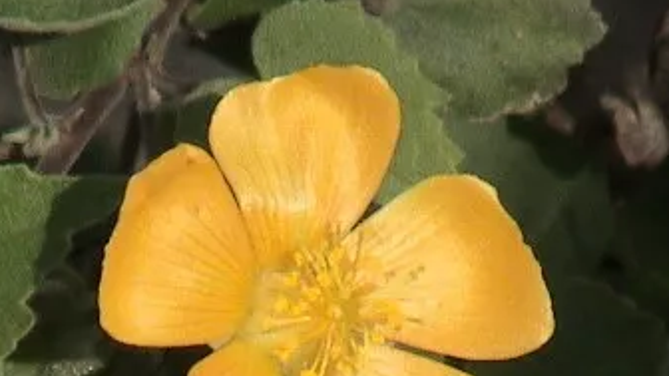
Between the flower petal at (176, 257) and the spot at (570, 249), the one that comes first in depth is the flower petal at (176, 257).
The yellow flower appears at a camera distance of 7.3 inches.
Looking at the spot at (218, 323) and the spot at (644, 146), the camera sits closer to the spot at (218, 323).
The estimated depth of the twig at (118, 86) from the camera is 7.8 inches.
